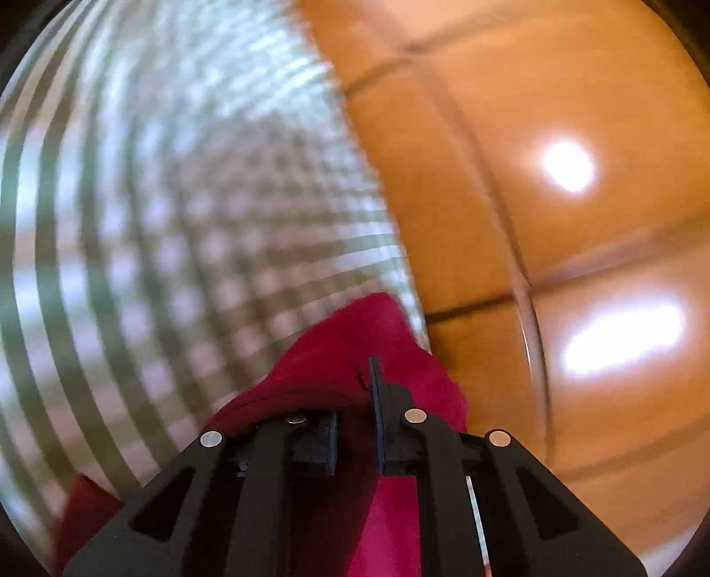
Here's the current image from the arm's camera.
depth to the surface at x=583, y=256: 0.270 m.
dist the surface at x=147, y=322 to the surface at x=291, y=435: 0.094 m.
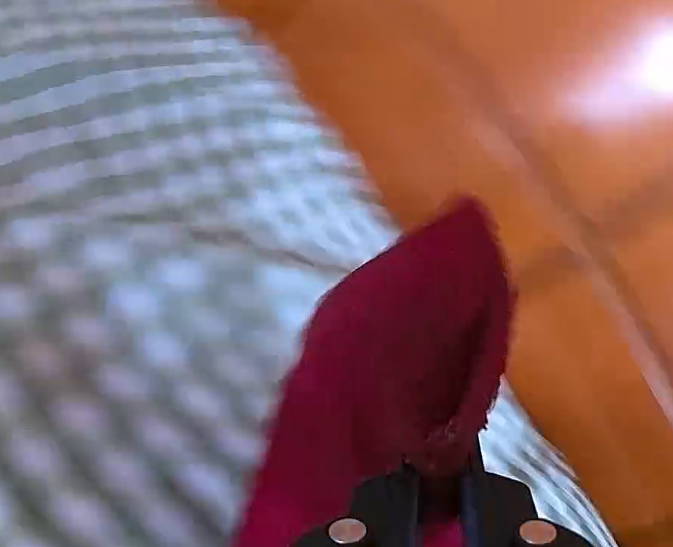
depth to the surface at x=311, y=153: 0.381 m.
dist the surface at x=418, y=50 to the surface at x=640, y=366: 0.394 m.
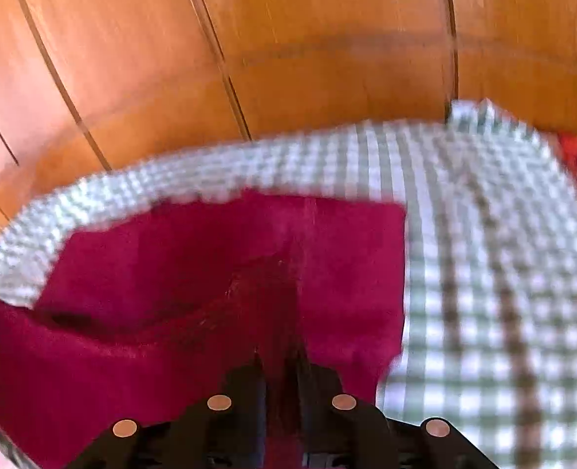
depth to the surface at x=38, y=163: 0.685 m.
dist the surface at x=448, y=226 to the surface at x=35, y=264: 0.686 m.
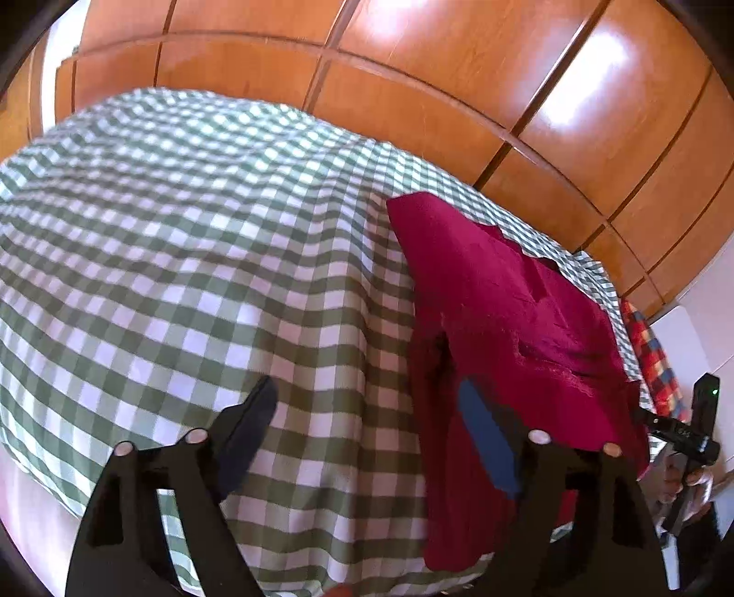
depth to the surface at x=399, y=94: 0.415 m.
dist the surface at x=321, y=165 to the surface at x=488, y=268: 0.246 m.
